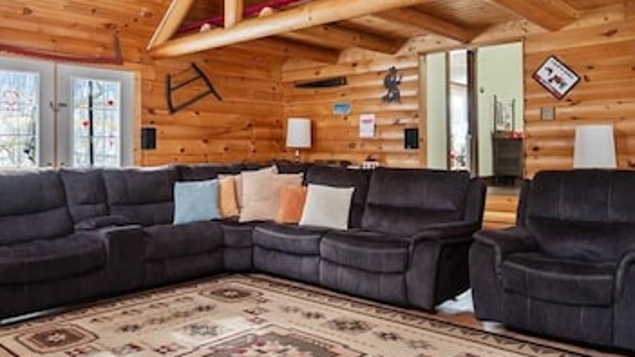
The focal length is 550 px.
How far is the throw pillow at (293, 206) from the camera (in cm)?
484.6
